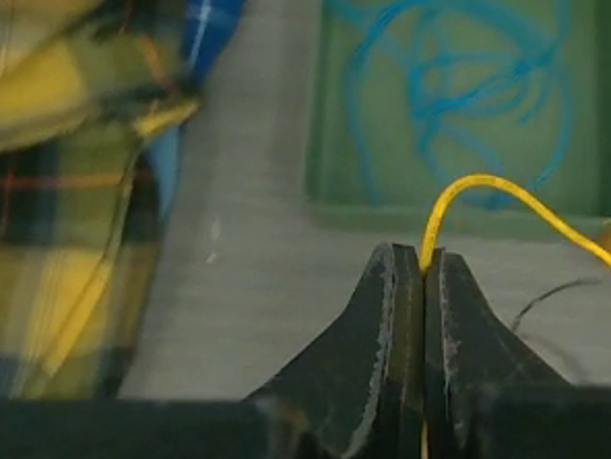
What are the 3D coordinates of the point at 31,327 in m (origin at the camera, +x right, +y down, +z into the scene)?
(-0.127, 0.045, 0.411)

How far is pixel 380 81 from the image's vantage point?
0.52 metres

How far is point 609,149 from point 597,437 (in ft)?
1.52

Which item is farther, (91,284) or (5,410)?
(91,284)

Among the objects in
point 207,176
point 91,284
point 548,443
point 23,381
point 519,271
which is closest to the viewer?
point 548,443

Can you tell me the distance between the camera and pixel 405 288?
0.12m

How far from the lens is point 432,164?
19.75 inches

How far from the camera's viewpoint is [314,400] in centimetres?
8.0

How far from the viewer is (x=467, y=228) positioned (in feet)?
1.54

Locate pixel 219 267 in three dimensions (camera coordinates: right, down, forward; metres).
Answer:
(-0.049, 0.022, 0.504)

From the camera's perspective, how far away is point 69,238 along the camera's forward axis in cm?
43.7

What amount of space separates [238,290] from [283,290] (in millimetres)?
27

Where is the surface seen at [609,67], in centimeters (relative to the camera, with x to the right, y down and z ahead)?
(18.6, -9.9, 47.0)

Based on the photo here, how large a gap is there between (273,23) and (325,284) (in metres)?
0.18

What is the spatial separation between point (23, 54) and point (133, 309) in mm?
145

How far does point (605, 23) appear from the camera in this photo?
0.48m

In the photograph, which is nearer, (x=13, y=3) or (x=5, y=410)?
(x=5, y=410)

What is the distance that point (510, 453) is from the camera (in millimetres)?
34

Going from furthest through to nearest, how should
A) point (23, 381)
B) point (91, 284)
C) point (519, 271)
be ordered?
point (519, 271), point (91, 284), point (23, 381)

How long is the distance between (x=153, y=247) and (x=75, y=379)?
3.31 inches

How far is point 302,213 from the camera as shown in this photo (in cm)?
50.6

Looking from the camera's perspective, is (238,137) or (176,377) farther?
(238,137)

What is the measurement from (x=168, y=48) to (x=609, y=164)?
263 mm
